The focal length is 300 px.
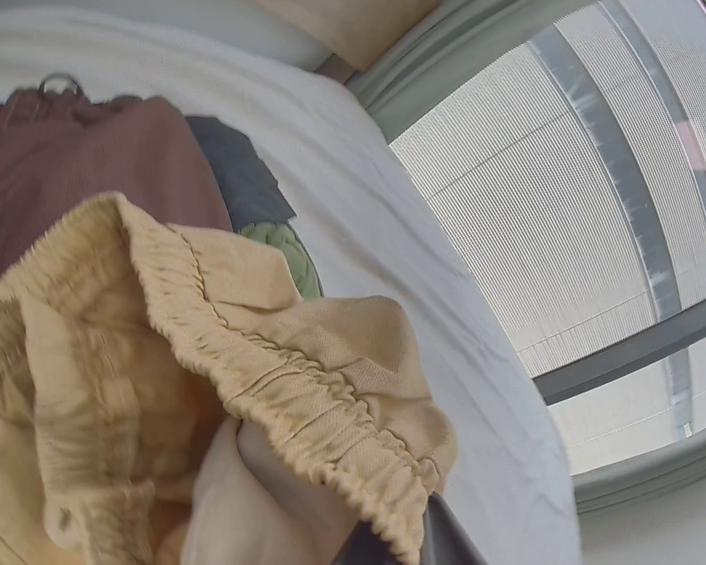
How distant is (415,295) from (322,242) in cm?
21.4

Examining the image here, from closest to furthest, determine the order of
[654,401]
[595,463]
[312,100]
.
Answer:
[312,100], [654,401], [595,463]

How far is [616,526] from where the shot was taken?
96.1 cm

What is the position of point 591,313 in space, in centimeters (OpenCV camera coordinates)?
(108.3, 10.0, 108.5)

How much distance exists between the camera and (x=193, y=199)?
0.202 m

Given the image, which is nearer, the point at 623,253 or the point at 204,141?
the point at 204,141

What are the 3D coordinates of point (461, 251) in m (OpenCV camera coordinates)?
(0.456, -0.143, 1.219)

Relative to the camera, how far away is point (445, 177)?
1.144m

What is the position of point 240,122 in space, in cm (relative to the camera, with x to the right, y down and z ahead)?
(-15.6, -22.0, 38.4)

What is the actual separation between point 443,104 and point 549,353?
1.218 meters

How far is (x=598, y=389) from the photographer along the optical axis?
106.3 cm

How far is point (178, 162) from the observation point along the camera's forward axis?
19.8 centimetres

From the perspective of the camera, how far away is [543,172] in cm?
99.5

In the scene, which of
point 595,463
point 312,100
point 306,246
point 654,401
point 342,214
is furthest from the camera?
point 595,463

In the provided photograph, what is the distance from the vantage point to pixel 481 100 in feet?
3.253

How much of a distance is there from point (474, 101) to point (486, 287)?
768 mm

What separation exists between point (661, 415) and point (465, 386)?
1.550 metres

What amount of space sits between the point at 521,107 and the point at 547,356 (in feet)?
3.700

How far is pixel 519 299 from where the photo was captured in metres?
1.202

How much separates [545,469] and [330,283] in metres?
0.904

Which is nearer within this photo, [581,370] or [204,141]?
[204,141]

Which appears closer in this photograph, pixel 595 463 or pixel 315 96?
pixel 315 96

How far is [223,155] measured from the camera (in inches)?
10.05
